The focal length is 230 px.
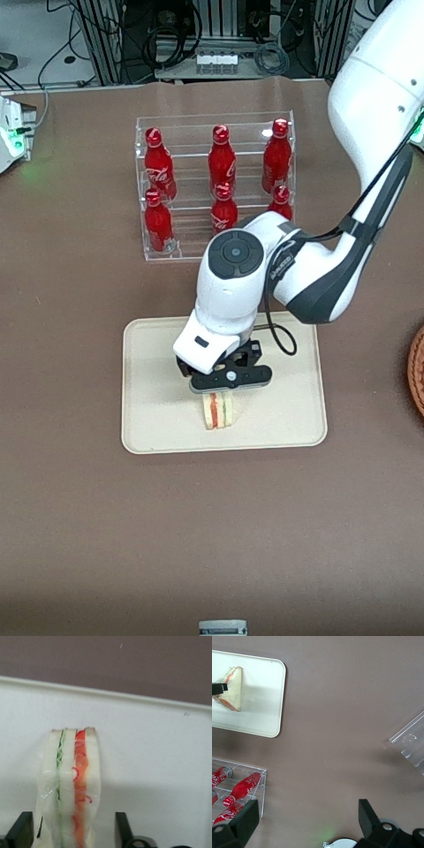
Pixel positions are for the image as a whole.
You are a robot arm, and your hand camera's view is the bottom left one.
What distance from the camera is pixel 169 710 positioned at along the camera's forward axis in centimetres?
26.1

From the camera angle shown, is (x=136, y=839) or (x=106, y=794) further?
(x=106, y=794)

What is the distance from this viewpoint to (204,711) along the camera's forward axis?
26.8 cm

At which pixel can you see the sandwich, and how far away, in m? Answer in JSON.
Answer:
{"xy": [73, 792], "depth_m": 0.176}

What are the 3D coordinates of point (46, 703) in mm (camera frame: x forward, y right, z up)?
(235, -61, 39)

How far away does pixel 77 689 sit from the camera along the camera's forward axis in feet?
0.784

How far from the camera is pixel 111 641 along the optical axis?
0.251 metres

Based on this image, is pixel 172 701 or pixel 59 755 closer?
pixel 59 755

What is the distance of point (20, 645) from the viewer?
0.765ft

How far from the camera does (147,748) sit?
0.255 m

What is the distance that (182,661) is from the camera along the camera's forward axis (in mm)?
267

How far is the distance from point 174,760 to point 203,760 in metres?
0.035

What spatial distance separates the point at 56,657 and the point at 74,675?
26 millimetres

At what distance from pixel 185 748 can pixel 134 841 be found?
0.171m

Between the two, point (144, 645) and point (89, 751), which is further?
point (144, 645)

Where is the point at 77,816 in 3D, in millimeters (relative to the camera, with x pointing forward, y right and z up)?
(164, -21, -54)

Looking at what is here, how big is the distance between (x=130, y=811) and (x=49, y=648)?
19.4cm

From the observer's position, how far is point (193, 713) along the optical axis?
0.267m
